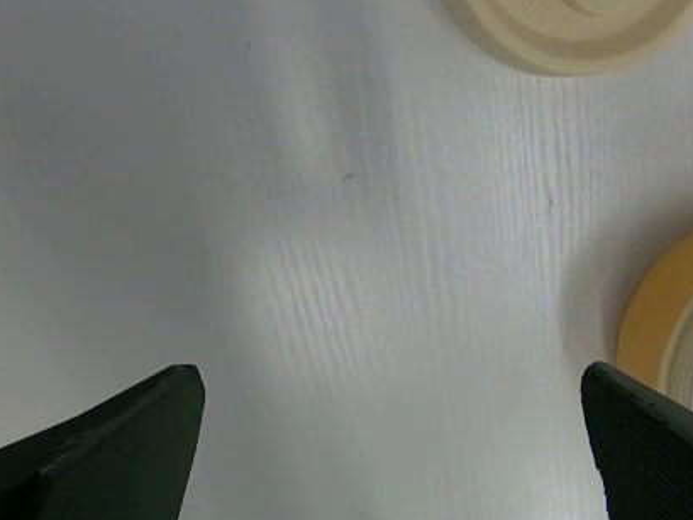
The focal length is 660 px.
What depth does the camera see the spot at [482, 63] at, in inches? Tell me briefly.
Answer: The spot at [482, 63] sits 9.9 inches from the camera.
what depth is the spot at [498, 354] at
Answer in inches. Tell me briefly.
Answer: The spot at [498, 354] sits 11.3 inches from the camera.
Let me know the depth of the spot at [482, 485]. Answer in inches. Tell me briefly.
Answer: Looking through the camera, the spot at [482, 485] is about 12.0 inches away.
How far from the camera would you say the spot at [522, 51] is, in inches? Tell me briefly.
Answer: The spot at [522, 51] lies at roughly 9.5 inches from the camera.
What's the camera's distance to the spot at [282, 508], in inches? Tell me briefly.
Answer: Relative to the camera, the spot at [282, 508] sits at a depth of 11.4 inches.
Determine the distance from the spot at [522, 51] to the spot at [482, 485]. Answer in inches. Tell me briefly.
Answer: The distance from the spot at [522, 51] to the spot at [482, 485] is 7.6 inches.
